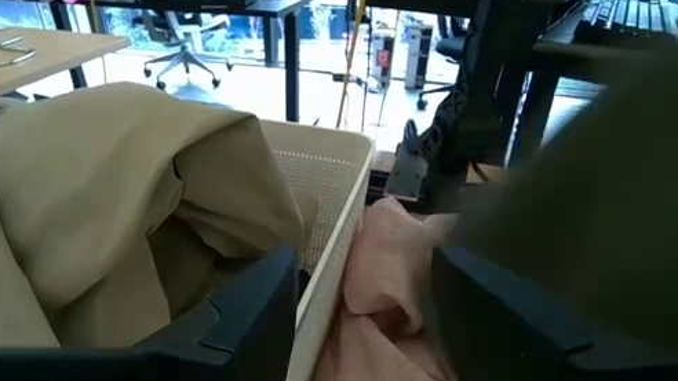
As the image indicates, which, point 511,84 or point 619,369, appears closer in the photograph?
point 619,369

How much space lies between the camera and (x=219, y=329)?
64 mm

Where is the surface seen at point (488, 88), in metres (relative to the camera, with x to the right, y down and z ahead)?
(0.177, -0.121, 0.540)

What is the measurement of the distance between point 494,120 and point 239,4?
150.4 centimetres

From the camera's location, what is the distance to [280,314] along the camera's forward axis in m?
0.084

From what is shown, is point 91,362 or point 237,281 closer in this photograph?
point 91,362

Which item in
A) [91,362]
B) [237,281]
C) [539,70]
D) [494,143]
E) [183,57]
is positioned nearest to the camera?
[91,362]

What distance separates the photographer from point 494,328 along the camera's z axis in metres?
0.075

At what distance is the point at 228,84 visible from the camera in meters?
3.057

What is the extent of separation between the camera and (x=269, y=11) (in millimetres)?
1735

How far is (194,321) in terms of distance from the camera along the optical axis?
0.067m

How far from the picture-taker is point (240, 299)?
0.075 m

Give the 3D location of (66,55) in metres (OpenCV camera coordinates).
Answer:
(-0.714, -0.354, 1.124)

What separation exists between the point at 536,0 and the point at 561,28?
120 mm

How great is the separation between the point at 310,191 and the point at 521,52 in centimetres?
68.0

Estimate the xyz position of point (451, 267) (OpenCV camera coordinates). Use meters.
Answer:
(0.023, 0.016, 0.092)

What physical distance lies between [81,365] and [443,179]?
623 millimetres

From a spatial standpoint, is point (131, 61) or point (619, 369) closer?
point (619, 369)

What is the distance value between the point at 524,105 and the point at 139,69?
9.229ft

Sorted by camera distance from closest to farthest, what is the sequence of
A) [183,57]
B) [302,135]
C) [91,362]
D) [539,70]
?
1. [91,362]
2. [302,135]
3. [539,70]
4. [183,57]

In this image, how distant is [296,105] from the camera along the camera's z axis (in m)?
2.300

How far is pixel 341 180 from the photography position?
1.284ft

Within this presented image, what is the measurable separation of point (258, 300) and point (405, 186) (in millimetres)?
652
